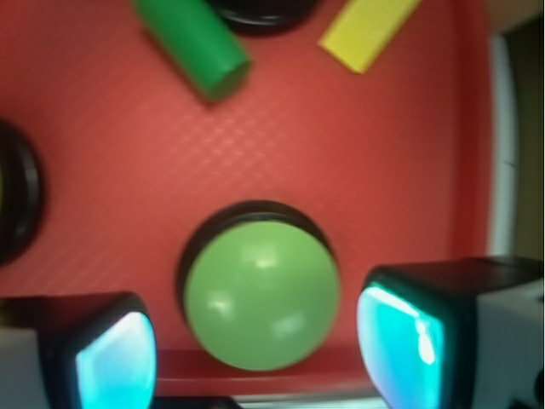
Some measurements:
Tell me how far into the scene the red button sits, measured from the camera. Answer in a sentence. I can't spot any red button.
